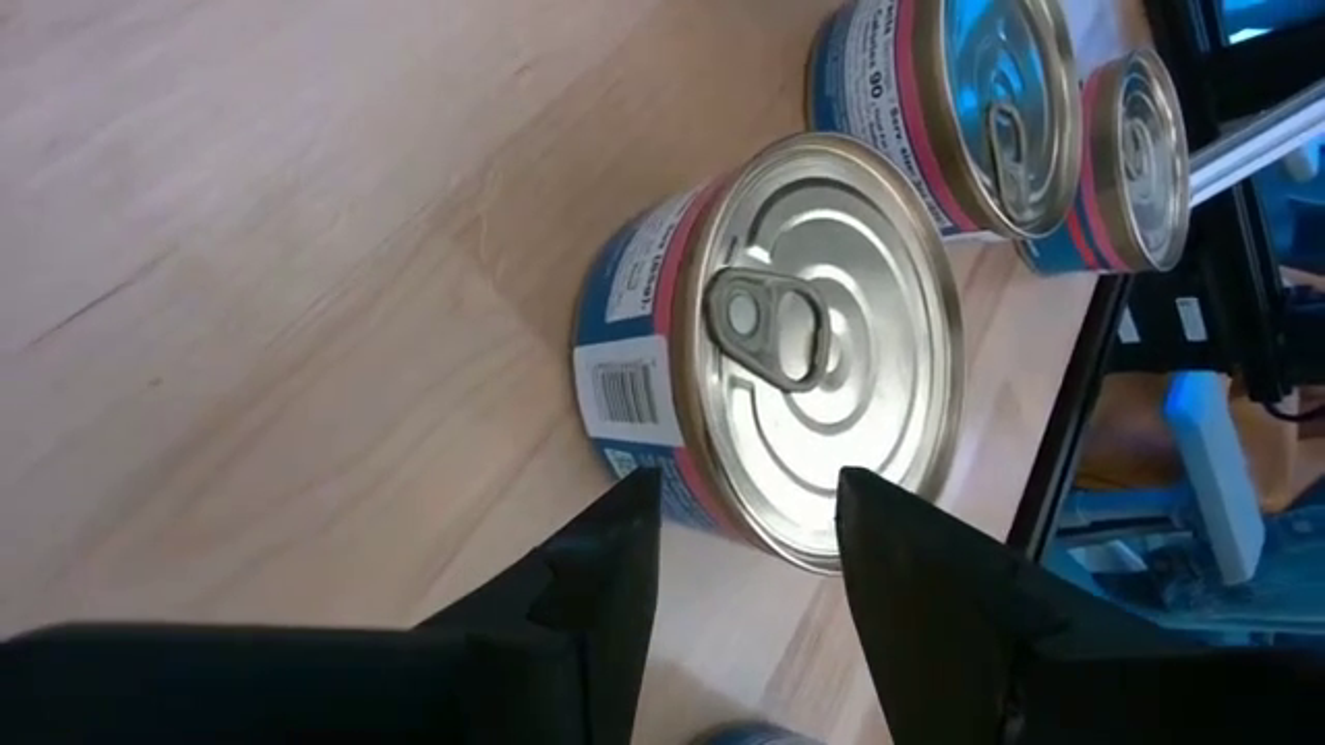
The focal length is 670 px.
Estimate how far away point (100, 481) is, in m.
0.088
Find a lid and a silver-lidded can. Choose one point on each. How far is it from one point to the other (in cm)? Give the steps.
Lid: at (1147, 137), depth ≈ 25.4 cm
Silver-lidded can: at (771, 321), depth ≈ 11.3 cm
Gap across the image ≈ 18.5 cm
Depth gap = 25.4 - 11.3 = 14.1 cm
Straight-line distance = √(gap across the image² + depth gap²) = √(18.5² + 14.1²) = 23.3 cm
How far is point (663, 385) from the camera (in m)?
0.110
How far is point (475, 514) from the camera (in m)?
0.121
